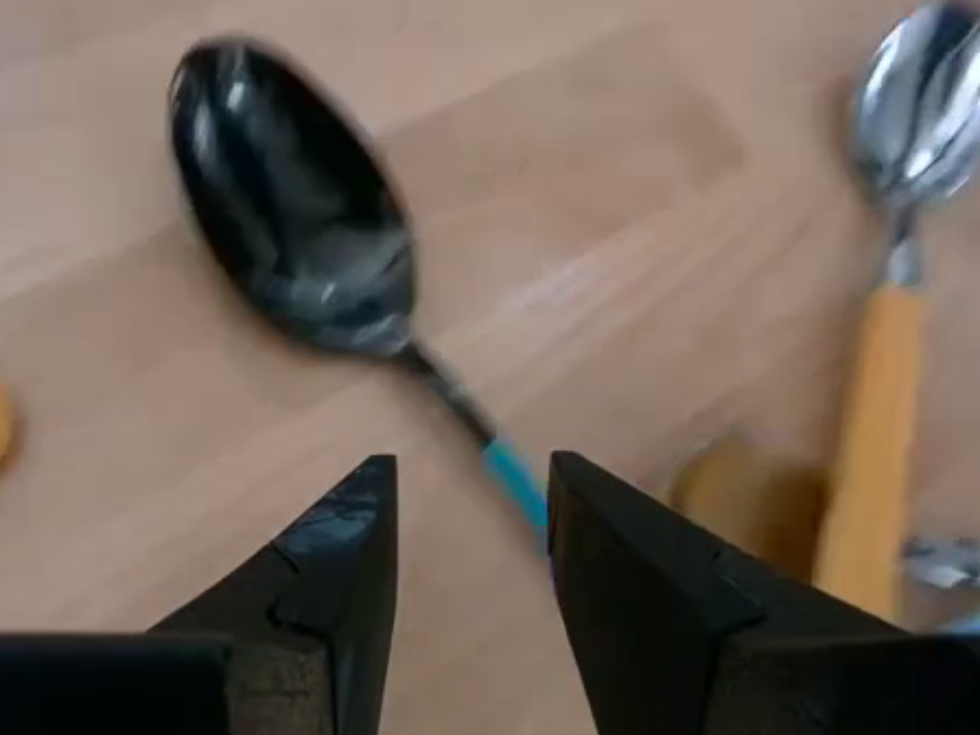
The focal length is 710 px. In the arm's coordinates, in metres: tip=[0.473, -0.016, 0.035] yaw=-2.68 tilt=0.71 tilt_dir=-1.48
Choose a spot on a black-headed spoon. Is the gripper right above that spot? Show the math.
Black-headed spoon: at (298, 202)
Where the gripper would land: (399, 510)
Gap right in the image ~ -0.026 m
Gap up in the image ~ 0.052 m
Image right, in the arm's axes = (cos(yaw), sin(yaw)) = (cos(-2.68), sin(-2.68)) = (-0.895, -0.445)
Image up, in the arm's axes = (-sin(yaw), cos(yaw)) = (0.445, -0.895)
Move = gap right * image right + gap up * image up = -0.026 * (-0.895, -0.445) + 0.052 * (0.445, -0.895) = (0.046, -0.035) m
Target = tip + move = (0.473, -0.016) + (0.046, -0.035) = (0.519, -0.051) m
Distance to move = sqrt(0.046**2 + (-0.035)**2) = 0.058 m
Lined up (within 0.02 m)? 0.058 >= 0.02, so no
